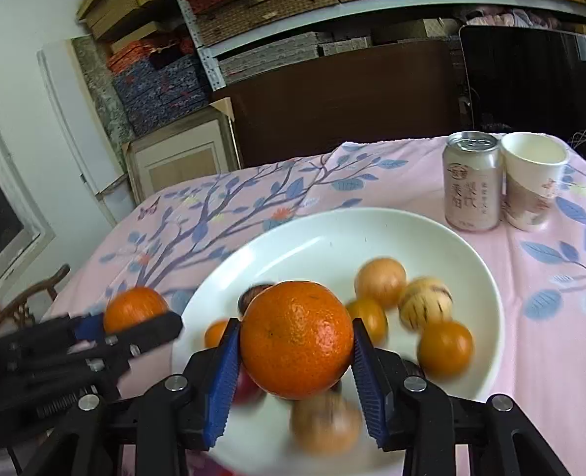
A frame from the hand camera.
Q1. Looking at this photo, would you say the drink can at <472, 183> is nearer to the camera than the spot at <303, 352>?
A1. no

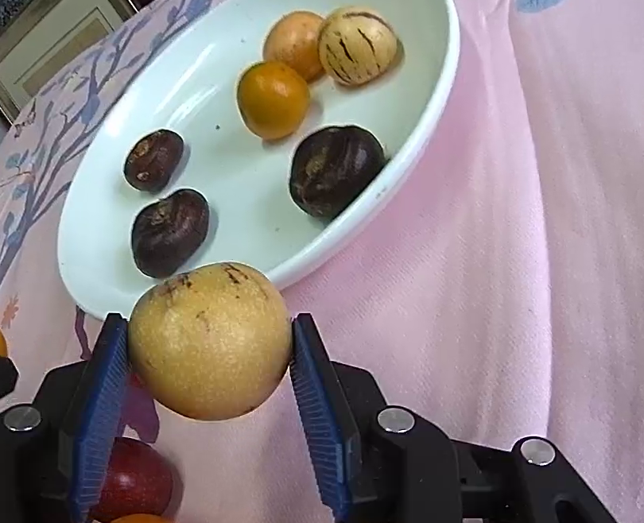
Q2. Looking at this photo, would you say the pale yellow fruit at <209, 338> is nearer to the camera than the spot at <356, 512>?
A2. no

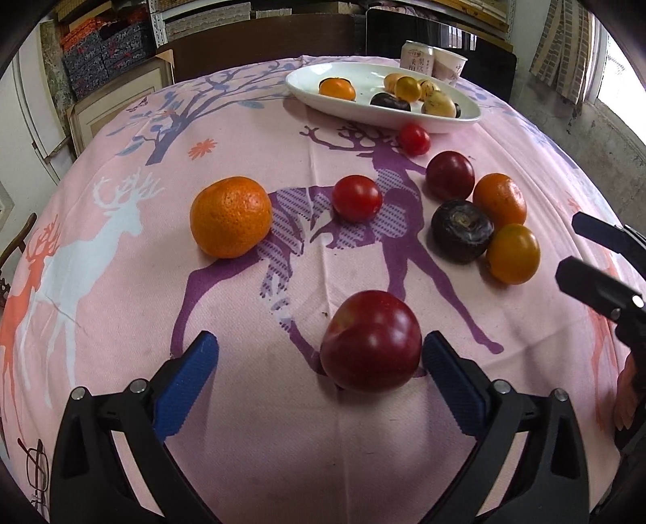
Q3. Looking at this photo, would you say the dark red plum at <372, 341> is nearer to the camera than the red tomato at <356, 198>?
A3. yes

